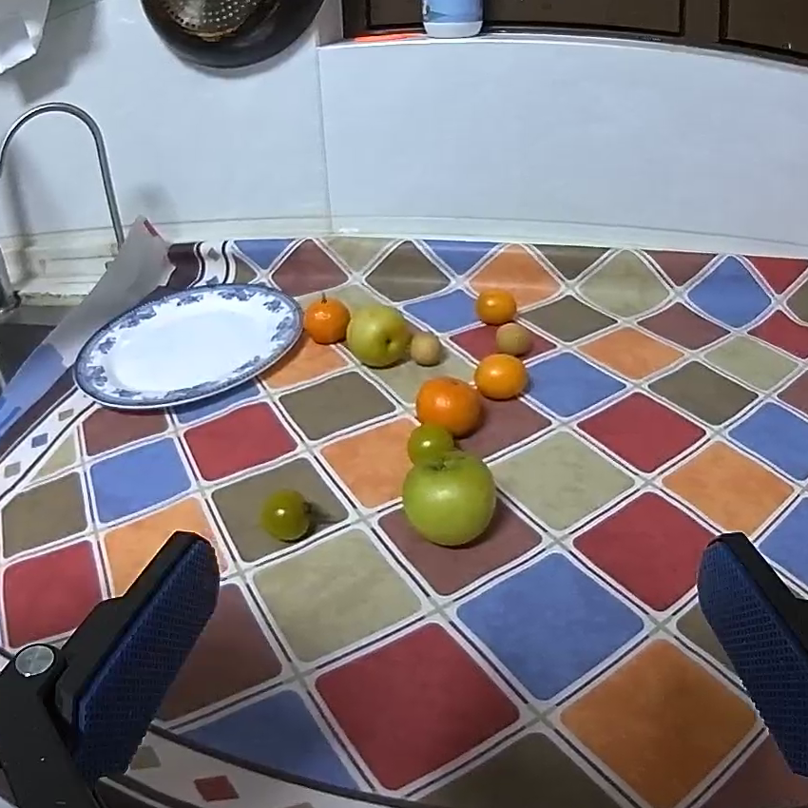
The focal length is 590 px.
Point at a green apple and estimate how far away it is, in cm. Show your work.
Position in the image: (447, 494)
Endpoints: (450, 452), (450, 546)
Apparent span = 546 - 452 = 94 px
Physical span ~ 5.0 cm
Distance = focal length * physical span / apparent span = 590 * 5.0 / 94 = 31.4 cm
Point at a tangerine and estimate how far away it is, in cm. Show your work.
Position in the image: (452, 404)
Endpoints: (418, 391), (480, 418)
Apparent span = sqrt((480 - 418)**2 + (418 - 391)**2) = 68 px
Physical span ~ 4.4 cm
Distance = focal length * physical span / apparent span = 590 * 4.4 / 68 = 38.2 cm
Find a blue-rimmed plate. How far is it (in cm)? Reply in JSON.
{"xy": [193, 344], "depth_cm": 50.0}
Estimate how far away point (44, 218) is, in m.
0.67
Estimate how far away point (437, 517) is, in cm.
29.2
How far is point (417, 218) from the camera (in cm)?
60.8
